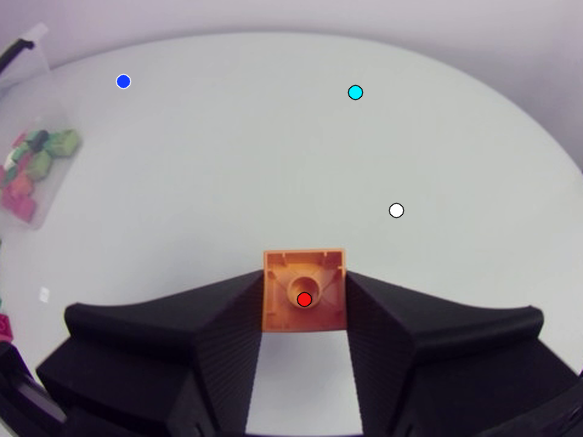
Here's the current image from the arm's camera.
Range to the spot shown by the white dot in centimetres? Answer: 22.1 cm
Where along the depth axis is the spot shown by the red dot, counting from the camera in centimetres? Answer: 10.3 cm
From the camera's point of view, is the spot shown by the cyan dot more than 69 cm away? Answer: Nope
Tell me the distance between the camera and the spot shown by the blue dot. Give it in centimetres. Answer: 34.2 cm
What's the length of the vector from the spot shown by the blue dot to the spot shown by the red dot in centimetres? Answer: 43.9 cm
